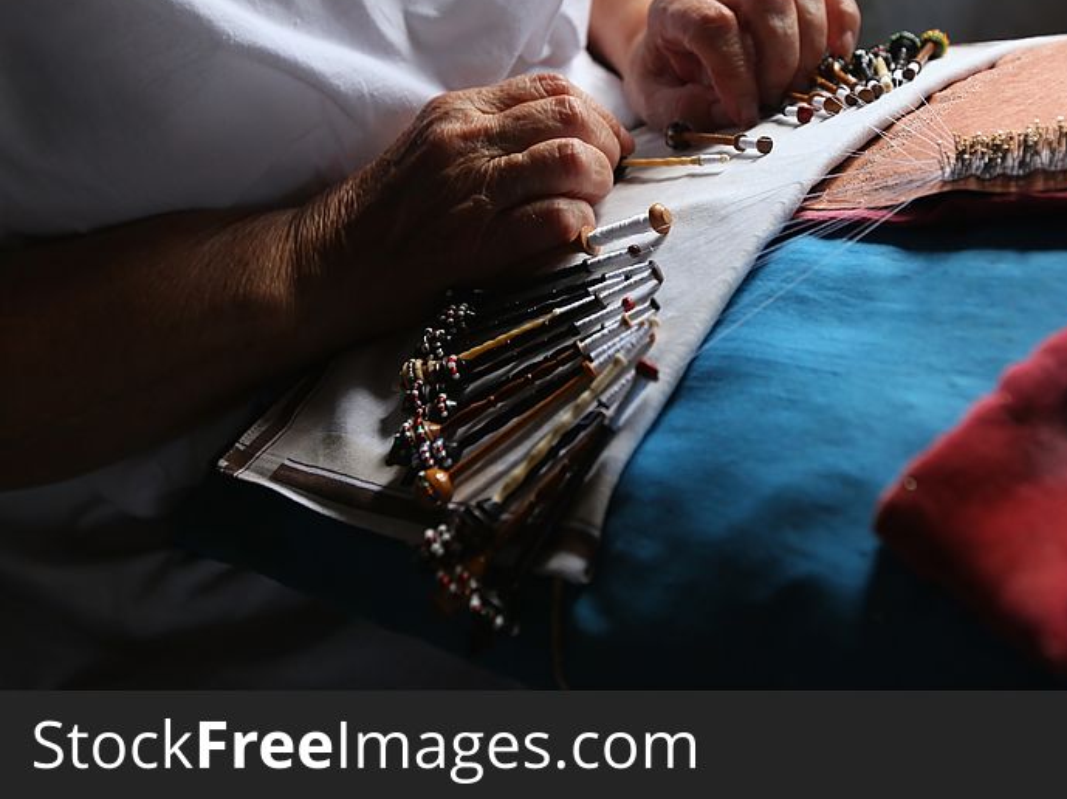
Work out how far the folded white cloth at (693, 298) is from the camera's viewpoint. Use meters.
approx. 0.502m
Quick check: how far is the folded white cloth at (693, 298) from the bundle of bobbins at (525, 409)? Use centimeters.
approx. 6.8cm
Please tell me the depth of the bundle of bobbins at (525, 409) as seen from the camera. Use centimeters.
approx. 49.6cm
